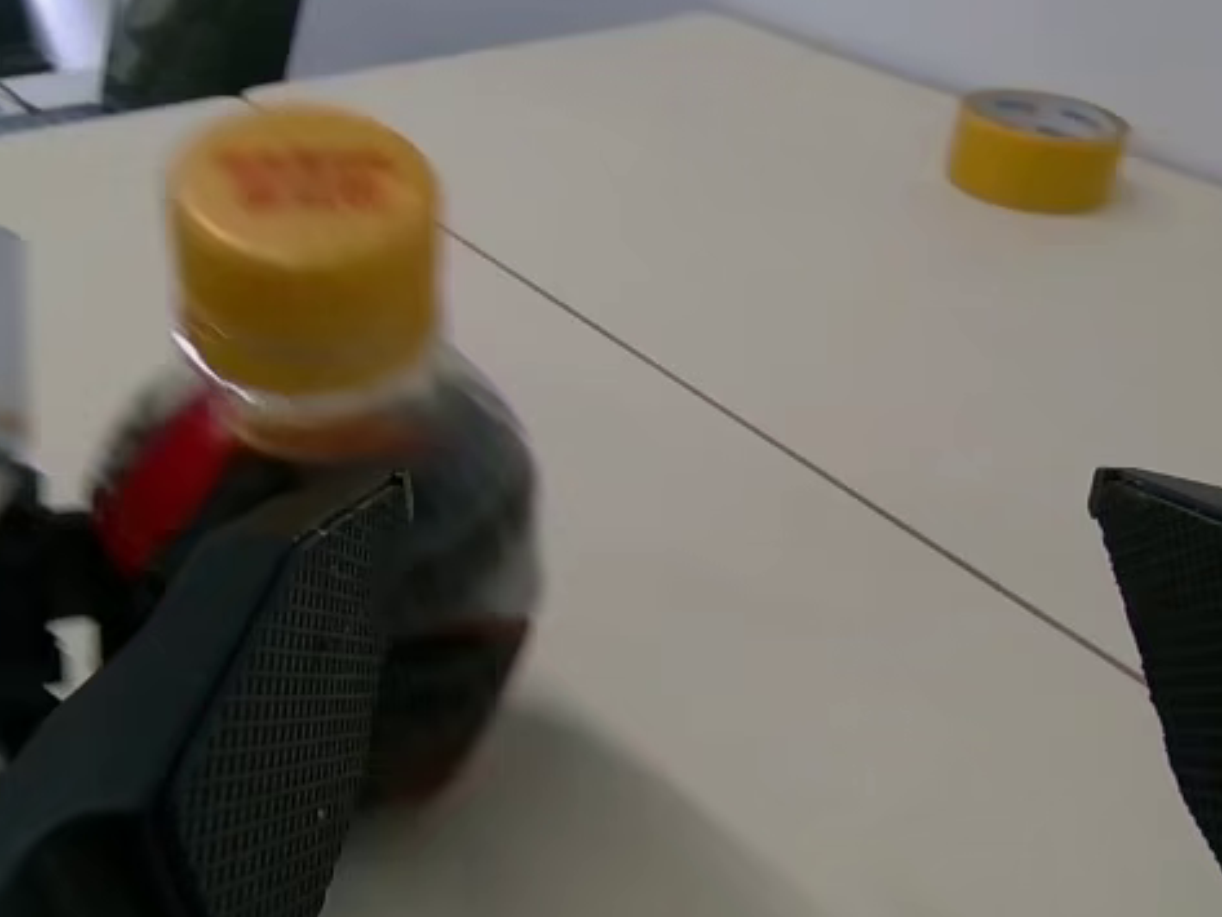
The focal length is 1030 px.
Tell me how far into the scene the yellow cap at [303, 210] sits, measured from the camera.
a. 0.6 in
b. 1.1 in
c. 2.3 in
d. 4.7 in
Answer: d
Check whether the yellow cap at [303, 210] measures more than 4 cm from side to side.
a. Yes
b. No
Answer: b
